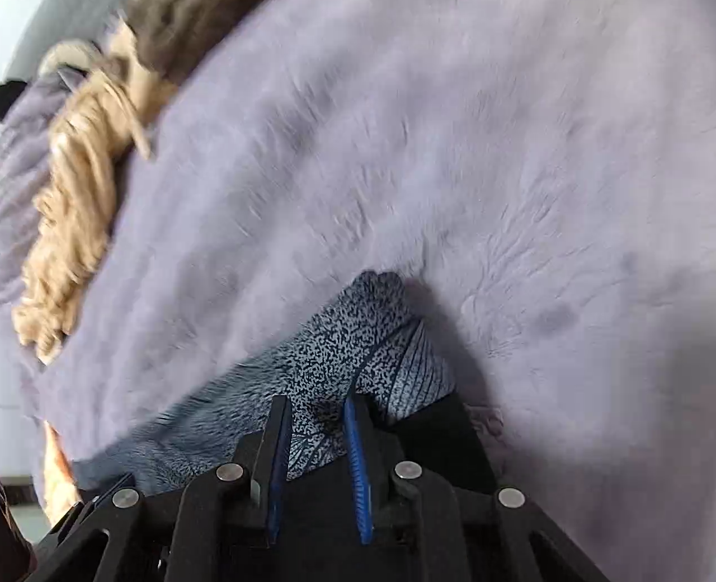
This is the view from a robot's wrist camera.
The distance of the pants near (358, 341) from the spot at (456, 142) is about 0.090 meters.
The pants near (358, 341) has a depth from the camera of 0.132 meters.
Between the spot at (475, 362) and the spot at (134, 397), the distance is 0.309 meters.
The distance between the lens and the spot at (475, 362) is 0.117 meters.
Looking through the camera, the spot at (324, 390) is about 0.135 meters away.
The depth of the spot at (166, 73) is 0.289 meters.
